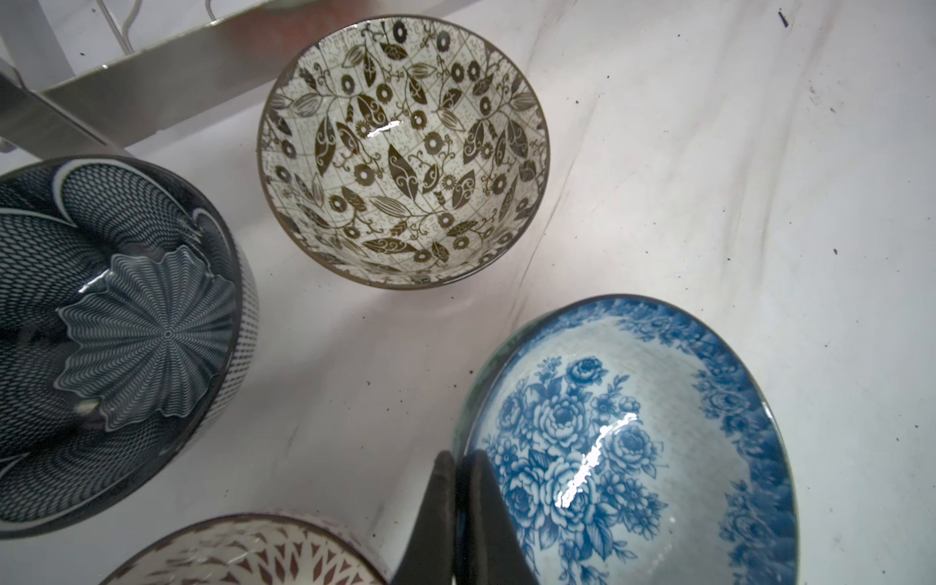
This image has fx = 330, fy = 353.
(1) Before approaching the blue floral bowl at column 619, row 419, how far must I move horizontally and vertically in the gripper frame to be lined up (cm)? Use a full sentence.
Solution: To center the blue floral bowl at column 619, row 419 on the tool axis, the gripper moves 6.9cm to the right and 2.5cm down.
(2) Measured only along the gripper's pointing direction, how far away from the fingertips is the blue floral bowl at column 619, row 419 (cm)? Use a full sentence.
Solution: The along-axis distance from the fingertips to the blue floral bowl at column 619, row 419 works out to 4.0cm.
